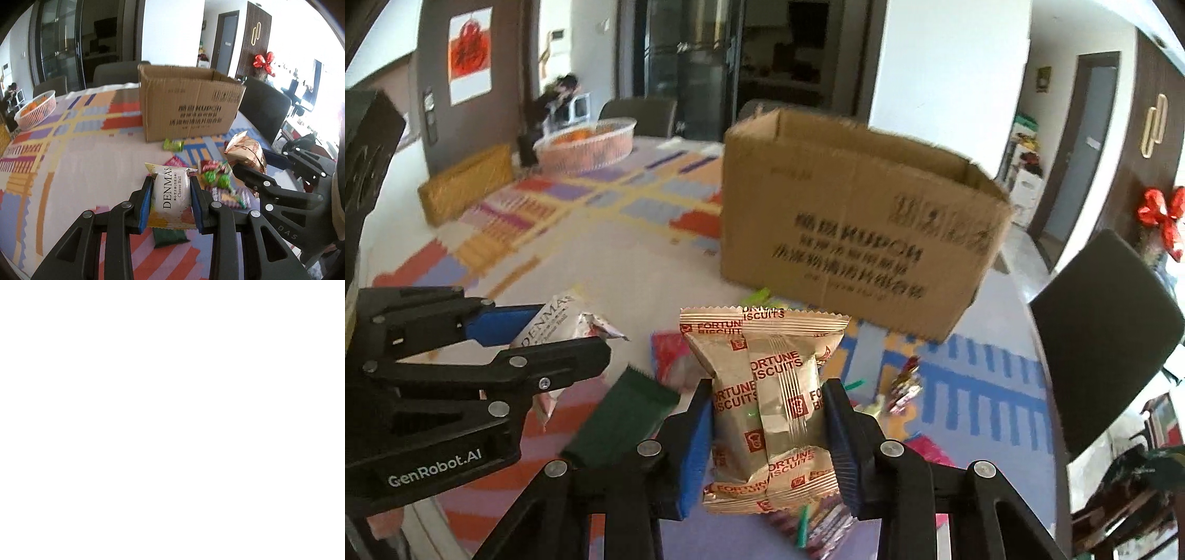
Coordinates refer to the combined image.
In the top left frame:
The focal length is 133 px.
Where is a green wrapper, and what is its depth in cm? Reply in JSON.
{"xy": [173, 145], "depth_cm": 29.0}
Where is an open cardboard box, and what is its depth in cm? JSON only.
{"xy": [190, 103], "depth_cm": 25.2}
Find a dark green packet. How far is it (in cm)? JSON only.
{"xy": [169, 237], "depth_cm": 15.6}
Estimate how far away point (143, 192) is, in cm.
9.4
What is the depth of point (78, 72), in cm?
110.6
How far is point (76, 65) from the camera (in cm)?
103.6
